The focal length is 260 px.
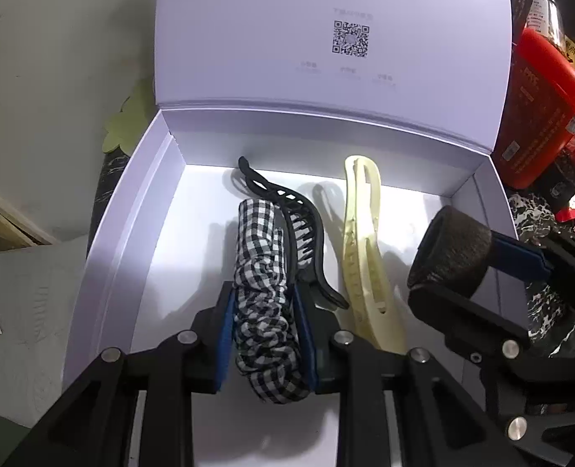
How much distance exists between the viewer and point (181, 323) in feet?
0.441

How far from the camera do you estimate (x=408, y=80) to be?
11.2cm

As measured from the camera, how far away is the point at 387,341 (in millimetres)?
117

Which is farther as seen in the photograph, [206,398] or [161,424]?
[206,398]

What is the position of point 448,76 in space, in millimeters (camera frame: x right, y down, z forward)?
(96, -88, 105)

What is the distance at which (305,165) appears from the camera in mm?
168

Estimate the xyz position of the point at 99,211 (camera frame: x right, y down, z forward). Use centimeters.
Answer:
(-15.1, -1.6, 16.6)

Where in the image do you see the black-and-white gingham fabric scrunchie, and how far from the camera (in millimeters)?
(262,282), 104 millimeters

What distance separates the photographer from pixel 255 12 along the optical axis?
0.096 metres

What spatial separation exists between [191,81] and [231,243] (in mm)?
102

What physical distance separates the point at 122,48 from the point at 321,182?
273 millimetres

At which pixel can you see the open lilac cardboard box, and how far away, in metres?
(141, 203), 0.129 metres

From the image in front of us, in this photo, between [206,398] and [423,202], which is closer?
[206,398]

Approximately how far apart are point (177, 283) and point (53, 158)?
0.382 metres

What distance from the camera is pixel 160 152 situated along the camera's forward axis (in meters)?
0.140

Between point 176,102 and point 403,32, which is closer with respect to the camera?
point 403,32

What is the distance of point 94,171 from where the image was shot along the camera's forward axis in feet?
1.116

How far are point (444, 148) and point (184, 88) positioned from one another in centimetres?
16.4

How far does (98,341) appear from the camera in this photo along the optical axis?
3.71 inches
